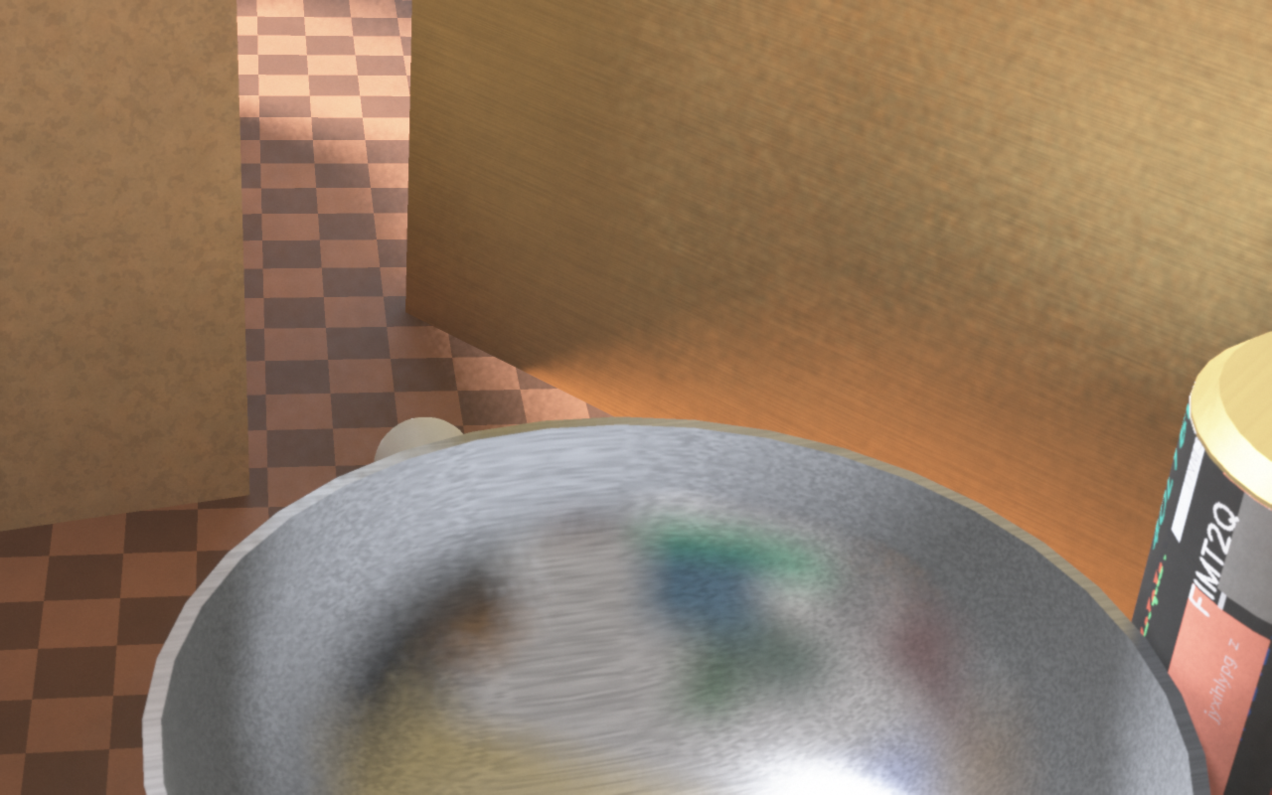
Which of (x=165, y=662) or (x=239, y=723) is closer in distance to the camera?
(x=165, y=662)

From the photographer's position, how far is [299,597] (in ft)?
1.317

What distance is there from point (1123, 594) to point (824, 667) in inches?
3.10

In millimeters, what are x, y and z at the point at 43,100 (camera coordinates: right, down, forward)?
(-122, -61, 436)

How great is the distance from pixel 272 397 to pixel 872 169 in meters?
0.173

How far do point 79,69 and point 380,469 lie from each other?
0.107 meters

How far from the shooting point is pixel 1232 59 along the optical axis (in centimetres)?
40.2

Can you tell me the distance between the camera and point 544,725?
0.429m

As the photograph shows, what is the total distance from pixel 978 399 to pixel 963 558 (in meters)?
0.063

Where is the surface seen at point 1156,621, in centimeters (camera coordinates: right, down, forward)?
(9.4, 4.1, 38.3)

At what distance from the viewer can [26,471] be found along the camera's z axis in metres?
0.481

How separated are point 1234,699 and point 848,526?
3.66 inches

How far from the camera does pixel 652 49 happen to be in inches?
19.35

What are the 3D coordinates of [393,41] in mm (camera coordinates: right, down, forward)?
(-85, -125, 739)

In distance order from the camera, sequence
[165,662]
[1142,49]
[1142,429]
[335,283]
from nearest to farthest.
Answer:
1. [165,662]
2. [1142,49]
3. [1142,429]
4. [335,283]

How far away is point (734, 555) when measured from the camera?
43.9 centimetres

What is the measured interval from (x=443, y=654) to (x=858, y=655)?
8.4 cm

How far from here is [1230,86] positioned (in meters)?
0.405

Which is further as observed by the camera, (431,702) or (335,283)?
(335,283)

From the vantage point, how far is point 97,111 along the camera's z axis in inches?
17.37

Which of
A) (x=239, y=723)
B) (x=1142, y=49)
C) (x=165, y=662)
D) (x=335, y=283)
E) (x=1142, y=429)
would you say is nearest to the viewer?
(x=165, y=662)

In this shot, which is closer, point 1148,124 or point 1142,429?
point 1148,124

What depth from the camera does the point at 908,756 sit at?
419 mm
